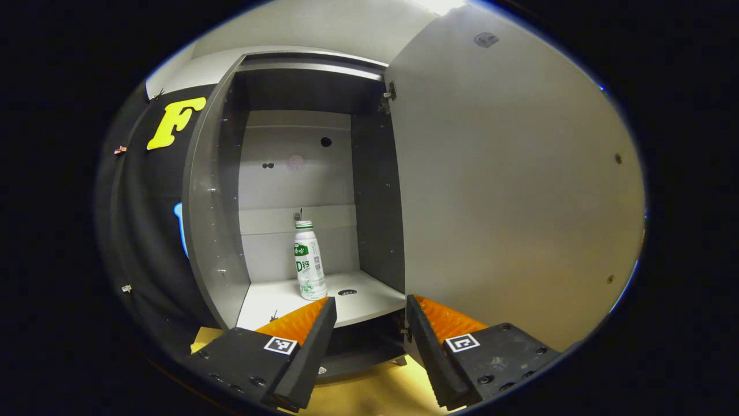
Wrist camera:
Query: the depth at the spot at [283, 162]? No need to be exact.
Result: about 20 inches
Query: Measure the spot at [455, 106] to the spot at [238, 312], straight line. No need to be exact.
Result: about 22 inches
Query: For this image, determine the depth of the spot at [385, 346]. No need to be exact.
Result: about 15 inches
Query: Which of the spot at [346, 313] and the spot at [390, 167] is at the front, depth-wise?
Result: the spot at [346, 313]
